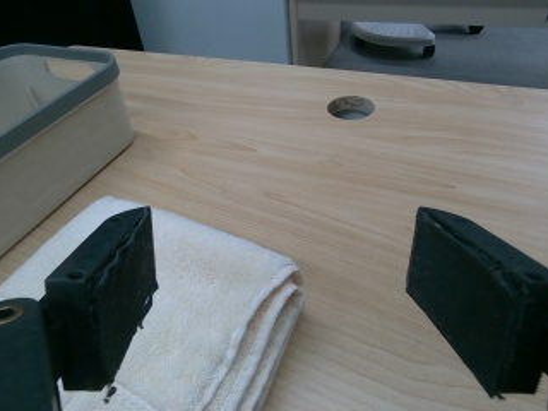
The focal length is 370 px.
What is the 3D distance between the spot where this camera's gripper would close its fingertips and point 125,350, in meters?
0.055

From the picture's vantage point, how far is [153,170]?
1.163 ft

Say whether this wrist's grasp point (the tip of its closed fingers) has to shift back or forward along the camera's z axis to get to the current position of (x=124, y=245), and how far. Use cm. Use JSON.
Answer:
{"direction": "back", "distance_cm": 3.7}

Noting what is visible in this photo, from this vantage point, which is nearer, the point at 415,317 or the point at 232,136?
the point at 415,317

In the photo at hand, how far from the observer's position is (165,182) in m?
0.340

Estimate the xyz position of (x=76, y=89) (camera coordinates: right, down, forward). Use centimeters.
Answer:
(-16.7, -9.8, 30.3)

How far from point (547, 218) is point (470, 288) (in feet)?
0.809

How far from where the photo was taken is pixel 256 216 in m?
0.297

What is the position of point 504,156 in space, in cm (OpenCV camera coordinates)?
(19.2, -4.1, 32.2)

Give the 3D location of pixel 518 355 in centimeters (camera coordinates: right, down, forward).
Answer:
(4.2, 2.6, 6.7)

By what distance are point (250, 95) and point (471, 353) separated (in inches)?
16.12

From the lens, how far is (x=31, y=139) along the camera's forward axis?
0.913 feet

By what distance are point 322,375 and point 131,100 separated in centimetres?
40.9

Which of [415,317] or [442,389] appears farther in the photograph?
[415,317]

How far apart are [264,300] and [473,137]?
0.863ft

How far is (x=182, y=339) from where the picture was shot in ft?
0.594

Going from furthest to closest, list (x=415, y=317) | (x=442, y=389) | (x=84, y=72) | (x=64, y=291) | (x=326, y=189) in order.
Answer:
(x=84, y=72) → (x=326, y=189) → (x=415, y=317) → (x=442, y=389) → (x=64, y=291)

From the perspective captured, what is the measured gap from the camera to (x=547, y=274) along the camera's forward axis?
0.216 ft

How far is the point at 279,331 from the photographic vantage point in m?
0.194

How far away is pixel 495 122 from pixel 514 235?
0.468 ft

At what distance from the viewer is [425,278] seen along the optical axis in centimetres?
9.1

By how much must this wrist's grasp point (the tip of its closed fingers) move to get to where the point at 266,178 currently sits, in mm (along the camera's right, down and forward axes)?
(-9, -30, 216)

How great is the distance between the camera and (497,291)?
0.226 feet

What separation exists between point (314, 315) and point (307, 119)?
22.9cm

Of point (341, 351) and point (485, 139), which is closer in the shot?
point (341, 351)

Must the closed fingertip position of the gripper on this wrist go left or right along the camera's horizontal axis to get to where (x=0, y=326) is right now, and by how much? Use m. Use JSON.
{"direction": "left", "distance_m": 0.045}

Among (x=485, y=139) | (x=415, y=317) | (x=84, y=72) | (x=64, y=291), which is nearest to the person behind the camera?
(x=64, y=291)
